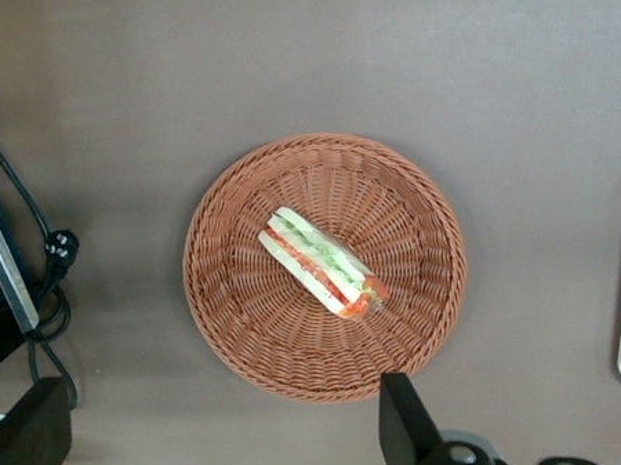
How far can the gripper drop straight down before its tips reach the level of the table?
43.6 centimeters
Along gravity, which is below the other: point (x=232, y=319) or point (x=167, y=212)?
point (x=167, y=212)
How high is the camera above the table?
58.5 centimeters
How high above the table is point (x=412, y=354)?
4.6 centimeters
